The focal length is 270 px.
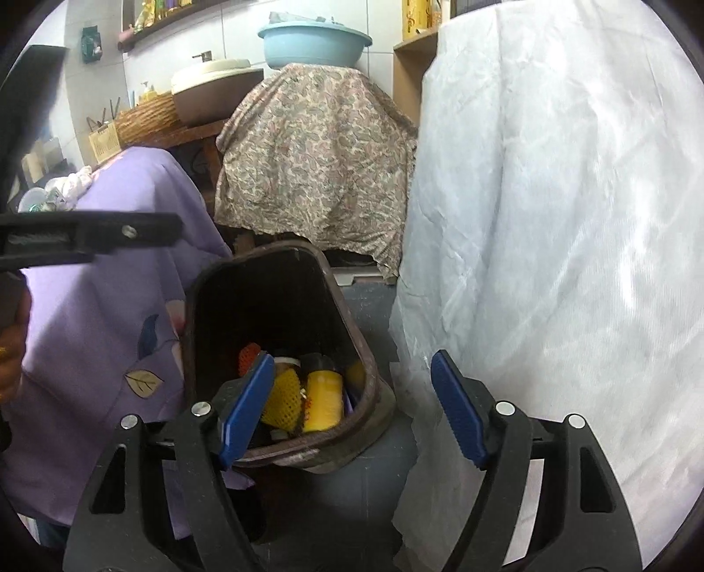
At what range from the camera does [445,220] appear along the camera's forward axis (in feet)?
1.143

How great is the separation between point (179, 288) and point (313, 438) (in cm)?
24.6

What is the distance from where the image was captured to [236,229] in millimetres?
834

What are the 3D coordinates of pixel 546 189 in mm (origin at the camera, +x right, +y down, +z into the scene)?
(127, -63, 138)

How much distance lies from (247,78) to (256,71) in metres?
0.058

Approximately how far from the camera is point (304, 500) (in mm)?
525

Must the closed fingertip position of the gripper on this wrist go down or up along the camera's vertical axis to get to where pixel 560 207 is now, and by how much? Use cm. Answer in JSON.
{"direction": "up", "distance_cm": 8.5}

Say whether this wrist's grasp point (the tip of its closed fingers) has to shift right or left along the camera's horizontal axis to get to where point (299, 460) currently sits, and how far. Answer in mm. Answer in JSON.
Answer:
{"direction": "left", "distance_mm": 52}

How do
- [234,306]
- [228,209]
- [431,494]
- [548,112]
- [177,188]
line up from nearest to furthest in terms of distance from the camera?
1. [548,112]
2. [431,494]
3. [177,188]
4. [234,306]
5. [228,209]

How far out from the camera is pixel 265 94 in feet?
1.750

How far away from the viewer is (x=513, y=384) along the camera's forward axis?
0.147 m

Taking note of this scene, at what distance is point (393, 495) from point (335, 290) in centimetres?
57.6

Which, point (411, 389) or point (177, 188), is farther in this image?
point (411, 389)

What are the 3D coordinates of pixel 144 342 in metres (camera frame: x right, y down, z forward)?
(-0.200, 0.056, 0.197)

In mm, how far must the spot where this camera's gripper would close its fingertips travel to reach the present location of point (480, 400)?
66

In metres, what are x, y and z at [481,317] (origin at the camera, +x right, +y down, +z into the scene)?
(0.111, 0.028, 0.216)

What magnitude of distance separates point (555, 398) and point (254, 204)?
79.5cm

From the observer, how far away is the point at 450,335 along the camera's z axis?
37.0 cm

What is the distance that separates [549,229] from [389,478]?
68.6 cm

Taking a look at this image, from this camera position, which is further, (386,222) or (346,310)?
(386,222)

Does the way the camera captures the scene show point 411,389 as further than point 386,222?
No

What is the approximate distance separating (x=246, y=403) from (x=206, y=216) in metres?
0.386

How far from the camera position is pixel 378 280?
1028mm

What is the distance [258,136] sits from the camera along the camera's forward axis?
603mm

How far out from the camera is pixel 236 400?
76 mm

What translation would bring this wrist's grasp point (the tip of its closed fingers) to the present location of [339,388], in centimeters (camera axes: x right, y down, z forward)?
(-2.6, 14.2, 31.4)

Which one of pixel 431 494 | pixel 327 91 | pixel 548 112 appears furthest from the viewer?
pixel 327 91
